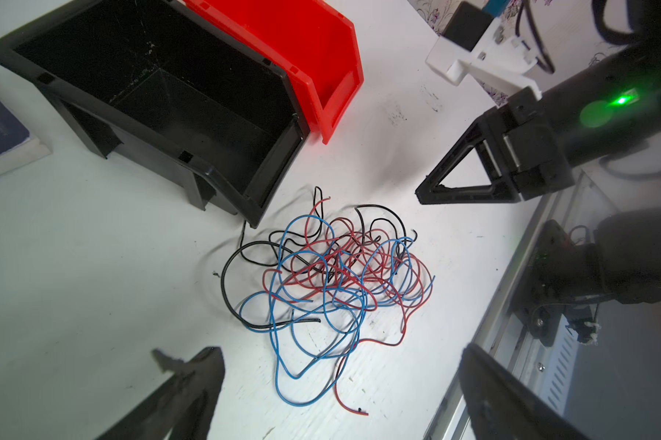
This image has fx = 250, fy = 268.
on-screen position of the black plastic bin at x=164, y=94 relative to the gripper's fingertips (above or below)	above
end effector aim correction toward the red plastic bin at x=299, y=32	53mm to the left, 140mm up
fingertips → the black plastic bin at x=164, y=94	292mm
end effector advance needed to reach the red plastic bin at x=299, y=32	305mm
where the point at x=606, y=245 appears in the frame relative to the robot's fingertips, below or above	above
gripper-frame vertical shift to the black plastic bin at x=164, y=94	79mm up
